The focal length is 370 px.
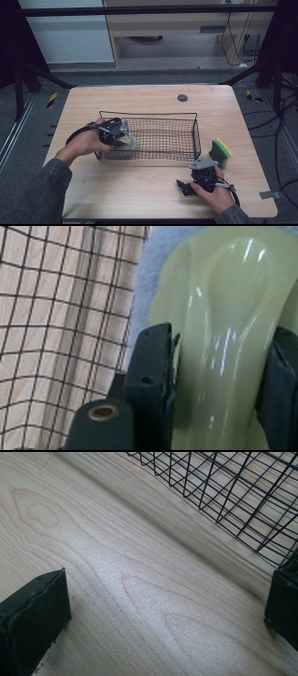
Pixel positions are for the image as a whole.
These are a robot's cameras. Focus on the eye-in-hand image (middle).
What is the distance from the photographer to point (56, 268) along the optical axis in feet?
0.625

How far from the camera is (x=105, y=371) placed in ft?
0.604

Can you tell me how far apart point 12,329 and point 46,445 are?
6.4 centimetres

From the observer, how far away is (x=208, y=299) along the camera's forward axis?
0.091 meters

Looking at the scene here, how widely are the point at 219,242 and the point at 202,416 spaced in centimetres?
4.6

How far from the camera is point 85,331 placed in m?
0.187

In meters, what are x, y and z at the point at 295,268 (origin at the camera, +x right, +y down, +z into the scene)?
(0.038, -0.018, 0.091)

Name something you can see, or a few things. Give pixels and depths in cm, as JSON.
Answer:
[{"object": "scrubber", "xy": [241, 290], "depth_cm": 8.9}]

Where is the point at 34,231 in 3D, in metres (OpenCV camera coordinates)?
(-0.058, -0.055, 0.192)

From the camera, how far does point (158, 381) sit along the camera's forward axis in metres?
0.075

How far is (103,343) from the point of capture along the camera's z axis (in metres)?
0.184

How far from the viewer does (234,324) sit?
88 mm

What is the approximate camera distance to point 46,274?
192 millimetres

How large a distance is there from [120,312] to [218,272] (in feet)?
0.306

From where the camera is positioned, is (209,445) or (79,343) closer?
(209,445)

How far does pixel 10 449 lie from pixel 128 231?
13.3 centimetres

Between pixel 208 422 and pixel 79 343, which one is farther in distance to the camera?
pixel 79 343

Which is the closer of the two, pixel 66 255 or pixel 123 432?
pixel 123 432
